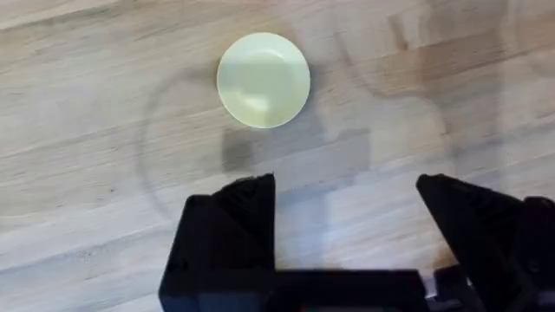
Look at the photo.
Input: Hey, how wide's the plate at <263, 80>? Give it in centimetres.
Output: 11.6 cm.
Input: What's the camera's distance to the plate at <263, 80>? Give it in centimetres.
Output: 39.3 cm.
